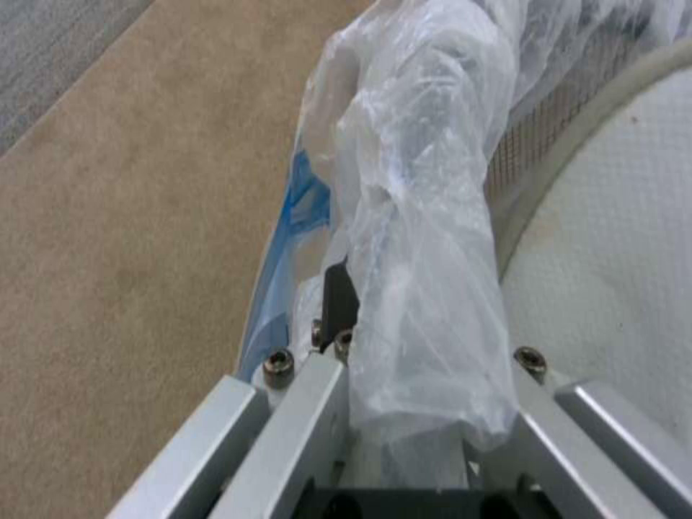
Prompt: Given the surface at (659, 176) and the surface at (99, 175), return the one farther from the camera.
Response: The surface at (99, 175), I'd say.

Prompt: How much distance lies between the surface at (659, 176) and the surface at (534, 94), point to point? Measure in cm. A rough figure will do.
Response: Just about 5 cm.

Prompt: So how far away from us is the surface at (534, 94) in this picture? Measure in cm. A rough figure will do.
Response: The depth is 15 cm.

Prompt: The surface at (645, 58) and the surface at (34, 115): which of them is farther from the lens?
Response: The surface at (34, 115) is further away.

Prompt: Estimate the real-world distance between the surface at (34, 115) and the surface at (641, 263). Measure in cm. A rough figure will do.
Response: The distance is about 80 cm.

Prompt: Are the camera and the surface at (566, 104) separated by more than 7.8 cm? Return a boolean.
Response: true

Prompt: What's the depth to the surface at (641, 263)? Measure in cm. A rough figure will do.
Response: The surface at (641, 263) sits about 14 cm away.

